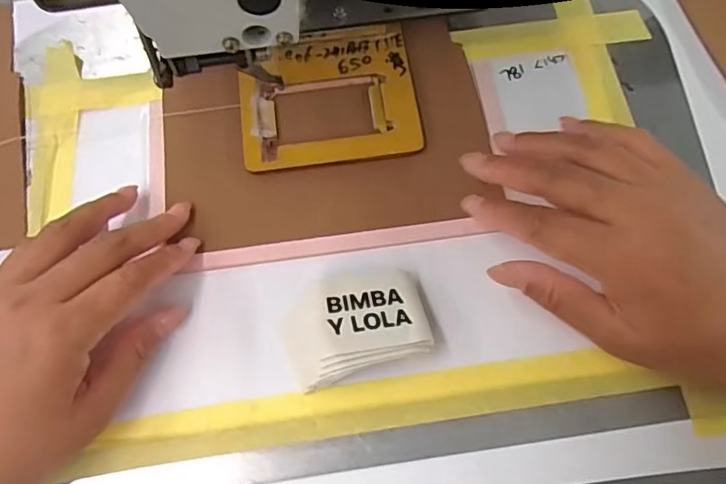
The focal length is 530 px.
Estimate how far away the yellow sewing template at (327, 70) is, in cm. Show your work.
Opposite edges: (240, 108), (414, 87)
Actual span ≈ 10.7 cm
Apparent span = √((414 - 240)² + (108 - 87)²) = 175 px
Distance from the camera = focal length × actual span / apparent span = 530 × 10.7 / 175 = 32.4 cm
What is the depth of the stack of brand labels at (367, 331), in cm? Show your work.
Opposite edges: (285, 346), (422, 299)
Actual span ≈ 7.3 cm
Apparent span = √((422 - 285)² + (346 - 299)²) = 145 px
Distance from the camera = focal length × actual span / apparent span = 530 × 7.3 / 145 = 26.7 cm
